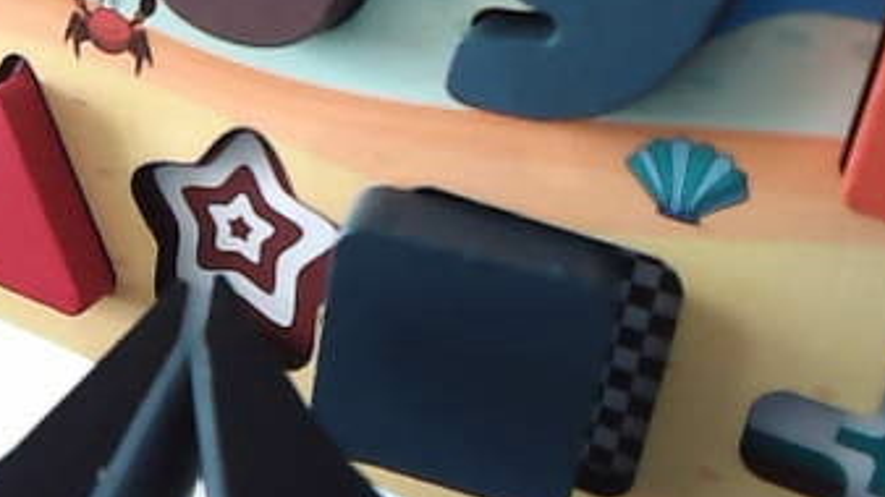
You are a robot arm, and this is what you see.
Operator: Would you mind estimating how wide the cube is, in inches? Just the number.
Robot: 1.7
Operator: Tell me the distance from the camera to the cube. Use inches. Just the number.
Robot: 5.5
